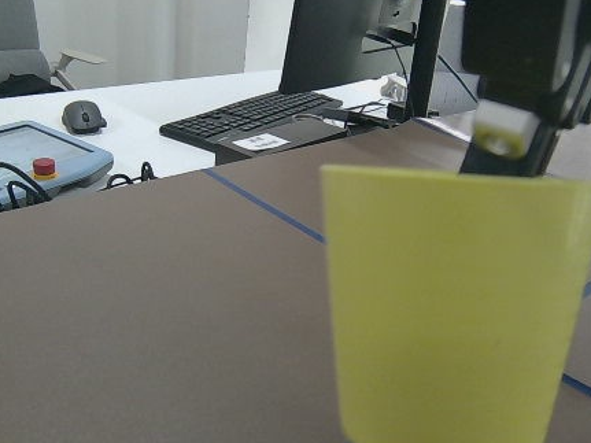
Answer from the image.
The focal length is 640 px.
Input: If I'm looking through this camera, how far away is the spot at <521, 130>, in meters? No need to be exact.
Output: About 0.21 m.
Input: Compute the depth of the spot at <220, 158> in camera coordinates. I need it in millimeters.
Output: About 930 mm.
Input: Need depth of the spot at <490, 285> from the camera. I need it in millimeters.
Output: About 177 mm.
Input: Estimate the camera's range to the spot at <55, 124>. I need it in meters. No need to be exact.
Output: About 1.12 m.
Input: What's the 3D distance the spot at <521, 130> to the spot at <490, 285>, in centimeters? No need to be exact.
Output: About 6 cm.
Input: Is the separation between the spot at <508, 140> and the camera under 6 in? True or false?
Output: False.
